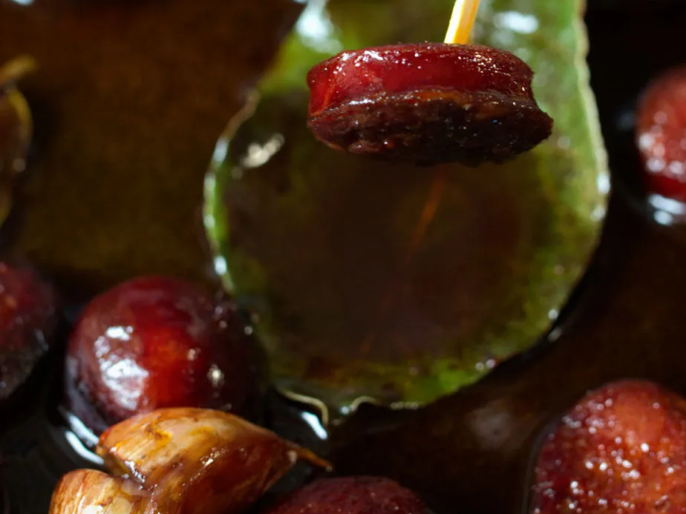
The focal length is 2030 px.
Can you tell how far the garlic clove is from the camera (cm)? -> It's 21.8 centimeters away.
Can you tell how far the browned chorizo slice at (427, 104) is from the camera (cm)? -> Close to 20.5 centimeters.
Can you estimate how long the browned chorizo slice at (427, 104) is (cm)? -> It's about 2.4 centimeters long.
